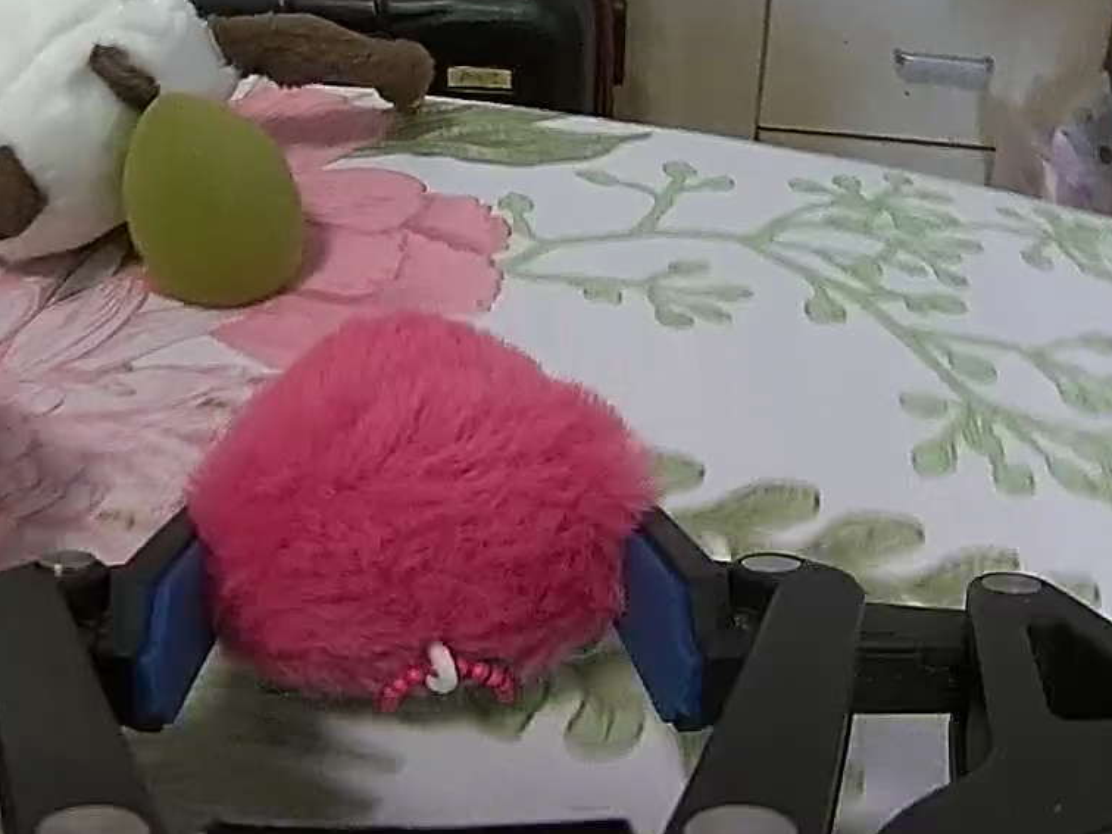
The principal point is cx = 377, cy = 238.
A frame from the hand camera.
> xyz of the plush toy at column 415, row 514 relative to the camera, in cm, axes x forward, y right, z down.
12.0, 0.0, 2.7
